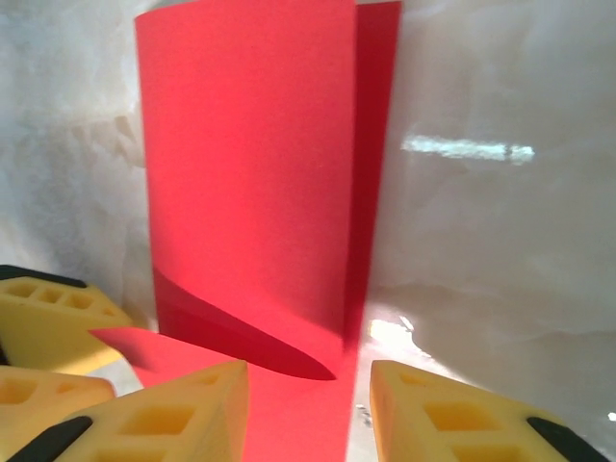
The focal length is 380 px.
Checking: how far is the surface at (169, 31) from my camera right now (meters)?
0.118 meters.
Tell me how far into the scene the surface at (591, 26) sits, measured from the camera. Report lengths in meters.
0.068 meters.
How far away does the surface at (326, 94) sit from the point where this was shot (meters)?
0.095 meters.
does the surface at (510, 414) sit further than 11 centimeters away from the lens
No.
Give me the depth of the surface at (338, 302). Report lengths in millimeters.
109 millimeters.
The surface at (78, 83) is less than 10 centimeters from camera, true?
No.
